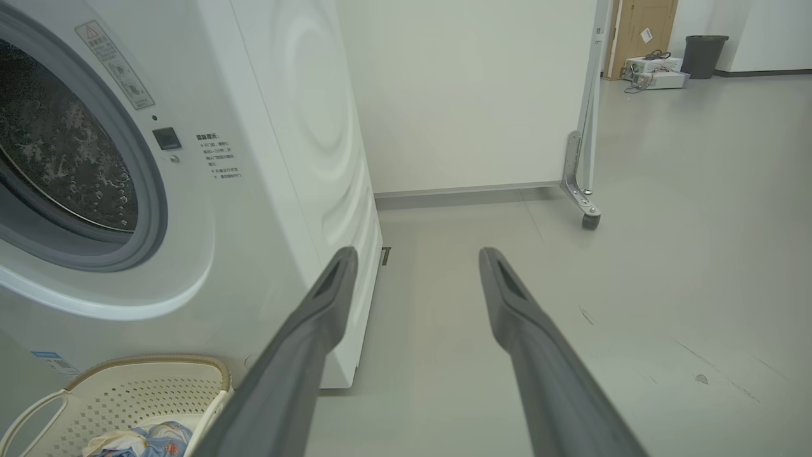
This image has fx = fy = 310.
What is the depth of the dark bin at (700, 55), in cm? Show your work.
Real size ≈ 28.3 cm
Opposite edges: (684, 53), (718, 58)
Apparent size = √((718 - 684)² + (58 - 53)²) = 34 px
Distance = focal length × real size / apparent size = 310 × 28.3 / 34 = 258.0 cm
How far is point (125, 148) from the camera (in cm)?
31.9
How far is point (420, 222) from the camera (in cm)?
107.6
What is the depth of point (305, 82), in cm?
42.8
